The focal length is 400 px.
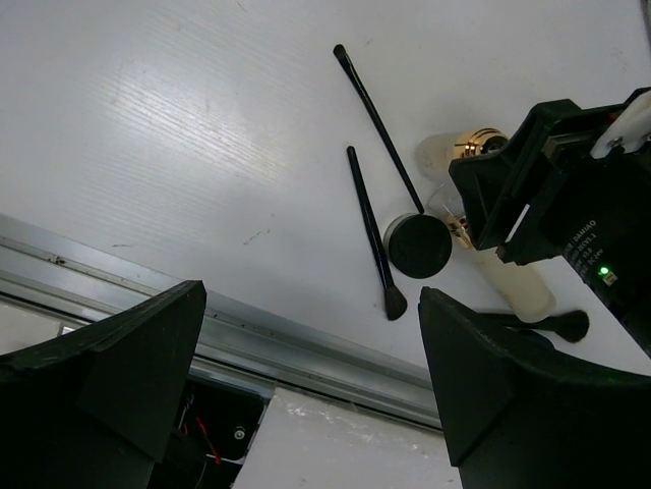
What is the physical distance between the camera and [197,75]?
1.133 ft

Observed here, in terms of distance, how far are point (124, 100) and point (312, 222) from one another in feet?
0.638

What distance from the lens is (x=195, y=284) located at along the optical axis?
145 mm

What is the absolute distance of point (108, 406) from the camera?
86 millimetres

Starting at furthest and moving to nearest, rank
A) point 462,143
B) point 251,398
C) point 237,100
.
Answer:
point 251,398 > point 237,100 > point 462,143

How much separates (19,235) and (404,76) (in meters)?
0.380

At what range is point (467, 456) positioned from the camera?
3.89 inches

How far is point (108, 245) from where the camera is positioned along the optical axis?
1.161 feet

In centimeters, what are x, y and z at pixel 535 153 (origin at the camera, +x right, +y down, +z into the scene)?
(10.2, -4.6, 19.3)

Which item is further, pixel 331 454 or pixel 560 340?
pixel 560 340

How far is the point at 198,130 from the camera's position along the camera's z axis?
1.157 feet

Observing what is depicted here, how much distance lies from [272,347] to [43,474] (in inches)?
13.80

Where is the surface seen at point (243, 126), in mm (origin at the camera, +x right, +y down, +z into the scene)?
(-74, -109, 359)

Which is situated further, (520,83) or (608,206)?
(520,83)

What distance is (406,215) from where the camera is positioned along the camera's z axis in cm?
39.0

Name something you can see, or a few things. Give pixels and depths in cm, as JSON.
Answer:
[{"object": "cream tube", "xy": [514, 287], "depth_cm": 39.7}, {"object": "small gold lipstick", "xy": [470, 143], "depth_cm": 29.5}, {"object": "round dark jar", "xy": [417, 245], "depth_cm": 37.9}]

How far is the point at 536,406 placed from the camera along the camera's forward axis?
0.219 ft

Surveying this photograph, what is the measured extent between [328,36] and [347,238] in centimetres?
18.7
